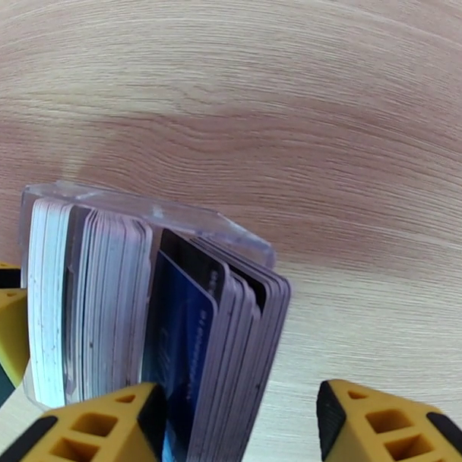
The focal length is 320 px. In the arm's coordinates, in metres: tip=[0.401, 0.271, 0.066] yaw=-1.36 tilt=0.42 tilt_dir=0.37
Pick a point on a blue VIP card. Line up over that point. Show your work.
Blue VIP card: at (181, 308)
Spot straight below the gripper: (245, 397)
Error right in the picture ≈ -0.016 m
Error up in the picture ≈ 0.031 m
Picture right, in the arm's axes = (cos(yaw), sin(yaw)) = (cos(-1.36), sin(-1.36)) = (0.209, -0.978)
Picture up, in the arm's axes = (-sin(yaw), cos(yaw)) = (0.978, 0.209)
Move = error right * picture right + error up * picture up = -0.016 * (0.209, -0.978) + 0.031 * (0.978, 0.209) = (0.027, 0.022) m
New position = tip + move = (0.401, 0.271) + (0.027, 0.022) = (0.428, 0.293) m
Length of the move = sqrt(0.027^2 + 0.022^2) = 0.035 m
Lined up before the move (within 0.02 m)? 0.035 >= 0.02, so no
